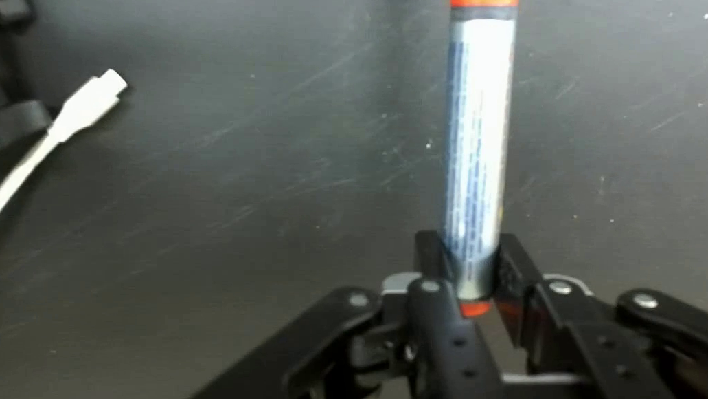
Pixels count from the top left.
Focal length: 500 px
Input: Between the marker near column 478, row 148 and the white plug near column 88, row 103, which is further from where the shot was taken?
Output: Probably the white plug.
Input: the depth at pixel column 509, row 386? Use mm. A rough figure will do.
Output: Depth: 93 mm.
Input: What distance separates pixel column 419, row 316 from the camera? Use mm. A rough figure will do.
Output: About 111 mm.
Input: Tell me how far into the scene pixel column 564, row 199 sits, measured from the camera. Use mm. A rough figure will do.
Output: About 223 mm from the camera.
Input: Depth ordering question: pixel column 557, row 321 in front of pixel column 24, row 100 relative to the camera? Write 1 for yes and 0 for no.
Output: 1
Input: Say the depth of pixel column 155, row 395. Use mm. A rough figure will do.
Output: Around 258 mm.
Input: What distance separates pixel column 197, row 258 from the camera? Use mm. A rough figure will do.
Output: I'd estimate 231 mm.
